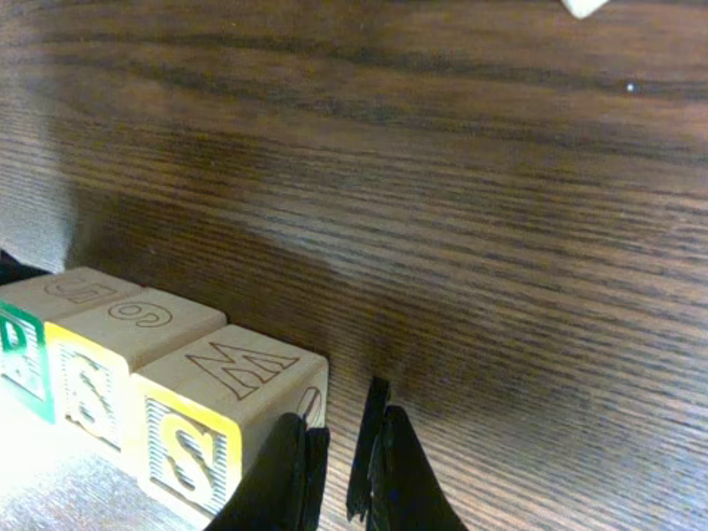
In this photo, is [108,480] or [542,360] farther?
[108,480]

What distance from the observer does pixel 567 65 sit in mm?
77

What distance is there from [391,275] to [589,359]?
38mm

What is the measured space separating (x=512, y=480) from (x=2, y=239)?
0.598ft

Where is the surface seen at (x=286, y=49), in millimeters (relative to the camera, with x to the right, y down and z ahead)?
(-14, -44, 97)

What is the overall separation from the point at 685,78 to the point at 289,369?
0.083m

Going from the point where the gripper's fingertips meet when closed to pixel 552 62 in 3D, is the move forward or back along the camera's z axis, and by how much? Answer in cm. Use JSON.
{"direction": "back", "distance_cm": 1.7}

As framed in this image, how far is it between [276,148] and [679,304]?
0.078 meters

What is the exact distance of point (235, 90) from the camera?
0.343ft

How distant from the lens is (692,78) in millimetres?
71

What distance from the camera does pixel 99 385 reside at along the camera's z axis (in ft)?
0.331

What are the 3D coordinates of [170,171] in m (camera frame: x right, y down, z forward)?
(-0.047, -0.024, 0.119)

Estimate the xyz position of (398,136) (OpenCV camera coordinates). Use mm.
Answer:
(8, -24, 91)

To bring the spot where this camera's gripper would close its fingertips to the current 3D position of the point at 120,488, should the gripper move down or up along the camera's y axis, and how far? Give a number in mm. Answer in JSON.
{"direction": "down", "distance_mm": 46}

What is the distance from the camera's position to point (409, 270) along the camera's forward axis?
0.314 feet

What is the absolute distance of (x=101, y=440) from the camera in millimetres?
105

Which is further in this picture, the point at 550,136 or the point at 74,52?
the point at 74,52

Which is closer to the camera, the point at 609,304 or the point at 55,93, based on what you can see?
the point at 609,304

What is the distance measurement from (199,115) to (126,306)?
0.051 meters

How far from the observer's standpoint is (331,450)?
0.378 feet

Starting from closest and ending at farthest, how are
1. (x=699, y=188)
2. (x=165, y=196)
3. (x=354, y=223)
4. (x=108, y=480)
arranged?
(x=699, y=188), (x=354, y=223), (x=165, y=196), (x=108, y=480)

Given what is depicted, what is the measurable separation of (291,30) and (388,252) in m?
0.049

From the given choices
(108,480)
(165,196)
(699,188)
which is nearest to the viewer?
(699,188)

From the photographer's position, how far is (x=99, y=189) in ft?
0.436

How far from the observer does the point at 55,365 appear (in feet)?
0.353

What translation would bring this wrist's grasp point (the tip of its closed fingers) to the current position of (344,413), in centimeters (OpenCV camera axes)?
(0.7, 0.0, 1.6)

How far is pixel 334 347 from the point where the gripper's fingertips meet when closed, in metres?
0.021
